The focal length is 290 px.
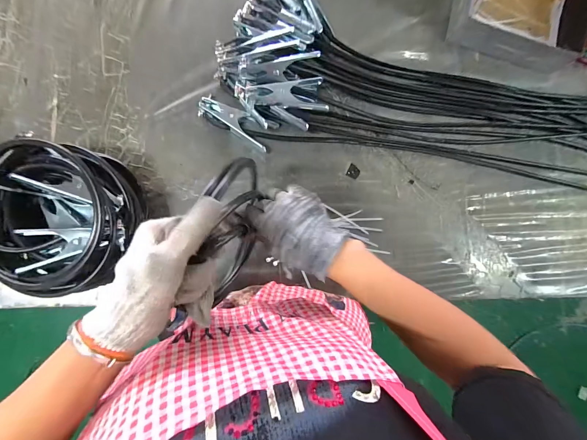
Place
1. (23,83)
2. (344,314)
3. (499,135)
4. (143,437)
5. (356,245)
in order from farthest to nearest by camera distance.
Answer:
(499,135), (23,83), (344,314), (356,245), (143,437)

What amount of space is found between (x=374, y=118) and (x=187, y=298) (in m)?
0.466

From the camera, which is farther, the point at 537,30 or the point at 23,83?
the point at 537,30

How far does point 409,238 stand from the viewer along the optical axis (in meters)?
0.535

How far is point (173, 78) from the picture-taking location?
0.502 m

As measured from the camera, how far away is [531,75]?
62.6cm

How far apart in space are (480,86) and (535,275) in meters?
0.388

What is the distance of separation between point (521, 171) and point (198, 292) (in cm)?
64.3

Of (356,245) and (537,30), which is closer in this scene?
(356,245)

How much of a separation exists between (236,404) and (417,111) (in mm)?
571

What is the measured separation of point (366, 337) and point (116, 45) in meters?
0.628

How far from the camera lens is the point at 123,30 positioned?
498 mm

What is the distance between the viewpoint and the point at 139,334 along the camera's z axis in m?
0.224

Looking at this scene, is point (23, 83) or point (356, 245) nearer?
point (356, 245)

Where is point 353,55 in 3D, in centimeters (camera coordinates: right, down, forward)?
(11.3, -31.1, 54.6)

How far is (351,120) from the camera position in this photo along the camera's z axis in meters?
0.543

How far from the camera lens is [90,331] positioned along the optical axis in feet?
0.697

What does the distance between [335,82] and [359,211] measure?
0.801ft

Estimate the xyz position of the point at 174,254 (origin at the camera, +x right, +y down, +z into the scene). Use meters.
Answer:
(-0.089, 0.026, 0.216)

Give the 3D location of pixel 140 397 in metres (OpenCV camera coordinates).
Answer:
(-0.109, 0.127, 0.207)

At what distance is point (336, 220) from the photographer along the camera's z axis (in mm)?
514

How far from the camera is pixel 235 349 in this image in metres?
0.250

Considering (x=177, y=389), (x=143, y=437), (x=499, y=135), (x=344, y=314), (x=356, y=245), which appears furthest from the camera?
(x=499, y=135)
